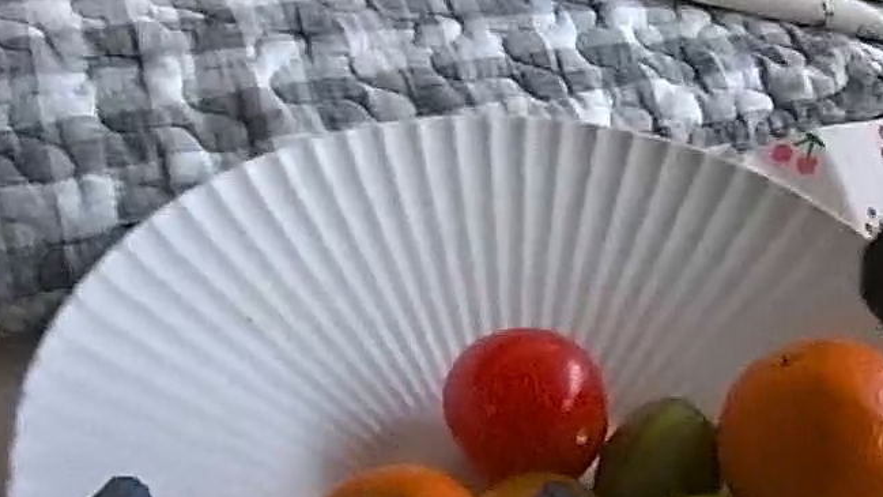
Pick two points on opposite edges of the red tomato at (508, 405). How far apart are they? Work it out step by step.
Real size ≈ 3.5 cm
Endpoints: (443, 411), (606, 398)
Size in the image = √((606 − 443)² + (411 − 398)²) = 164 px
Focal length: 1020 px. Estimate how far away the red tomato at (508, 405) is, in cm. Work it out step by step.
Distance from the camera = focal length × real size / size in the image = 1020 × 3.5 / 164 = 21.8 cm
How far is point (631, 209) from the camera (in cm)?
26.3
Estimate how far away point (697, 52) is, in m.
0.319
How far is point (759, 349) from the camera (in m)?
0.235
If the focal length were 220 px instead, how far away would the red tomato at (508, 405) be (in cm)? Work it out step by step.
Distance from the camera = focal length × real size / size in the image = 220 × 3.5 / 164 = 4.7 cm
